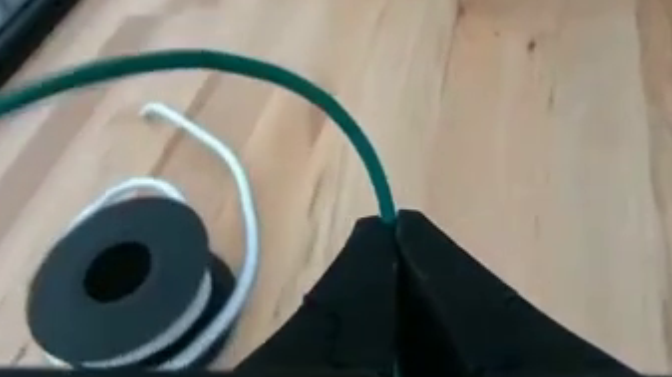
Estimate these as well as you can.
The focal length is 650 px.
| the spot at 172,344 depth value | 23 centimeters |
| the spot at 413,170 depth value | 28 centimeters |
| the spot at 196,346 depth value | 23 centimeters |
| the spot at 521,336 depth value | 7 centimeters |
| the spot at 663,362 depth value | 20 centimeters |
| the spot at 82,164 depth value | 33 centimeters |
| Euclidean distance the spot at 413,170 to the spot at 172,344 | 12 centimeters |
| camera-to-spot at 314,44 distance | 35 centimeters |
